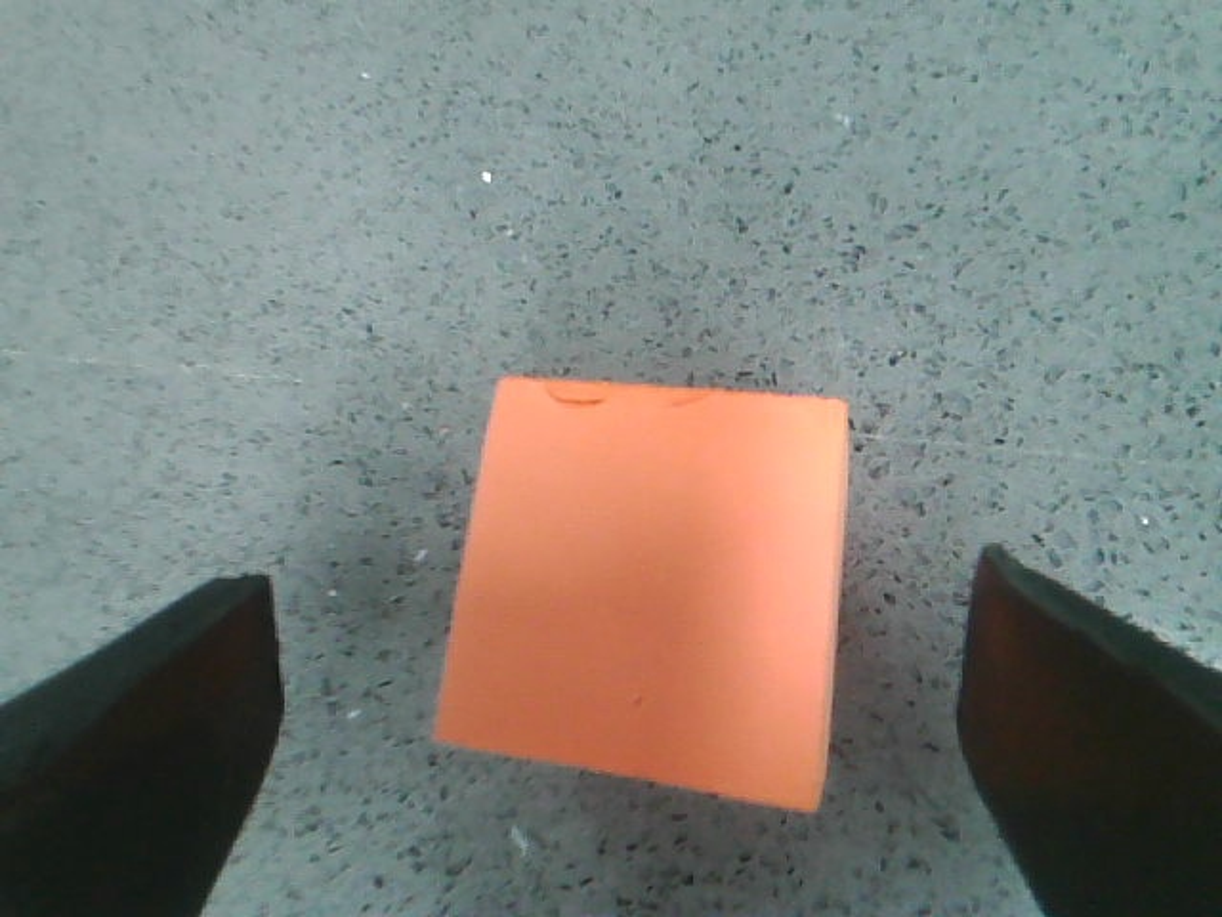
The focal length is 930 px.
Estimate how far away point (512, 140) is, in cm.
24.7
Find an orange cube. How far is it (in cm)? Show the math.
Location: (642, 631)
Edge pixels: (626, 775), (689, 388)
Span in pixels = sqrt((689 - 626)^2 + (775 - 388)^2) = 392 px
True span ≈ 6.0 cm
Distance = focal length * true span / span in pixels = 930 * 6.0 / 392 = 14.2 cm
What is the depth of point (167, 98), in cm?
28.3
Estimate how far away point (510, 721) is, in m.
0.143
